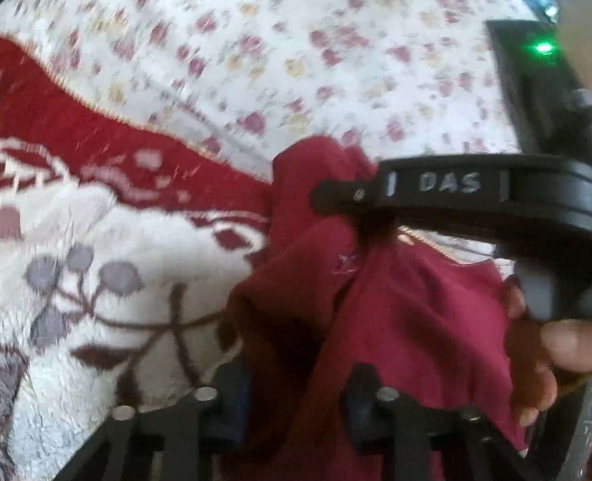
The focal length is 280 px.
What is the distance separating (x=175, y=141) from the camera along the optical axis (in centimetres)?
26.5

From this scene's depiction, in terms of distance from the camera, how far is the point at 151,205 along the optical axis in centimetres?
18.6

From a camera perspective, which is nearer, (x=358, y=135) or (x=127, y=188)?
(x=127, y=188)

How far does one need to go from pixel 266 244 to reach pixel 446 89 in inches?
12.85

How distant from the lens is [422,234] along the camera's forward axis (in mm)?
364

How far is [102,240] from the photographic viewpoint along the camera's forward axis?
0.468 feet

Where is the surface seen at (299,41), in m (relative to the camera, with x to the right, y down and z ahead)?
(0.004, -0.231, 0.261)

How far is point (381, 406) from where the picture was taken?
0.069m

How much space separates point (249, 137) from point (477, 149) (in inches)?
13.08

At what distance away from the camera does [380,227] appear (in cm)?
11.9

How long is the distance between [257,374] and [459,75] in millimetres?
433

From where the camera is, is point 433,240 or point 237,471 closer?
point 237,471

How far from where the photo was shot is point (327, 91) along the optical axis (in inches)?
11.05

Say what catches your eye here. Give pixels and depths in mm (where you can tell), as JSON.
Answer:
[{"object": "maroon garment", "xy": [414, 308]}, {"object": "plush blanket", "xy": [73, 290], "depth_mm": 112}]

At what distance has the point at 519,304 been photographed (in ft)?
0.277

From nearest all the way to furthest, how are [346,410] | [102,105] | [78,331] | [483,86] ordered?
[346,410] < [78,331] < [102,105] < [483,86]

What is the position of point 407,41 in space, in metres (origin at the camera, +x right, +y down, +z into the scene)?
(0.140, -0.261, 0.270)
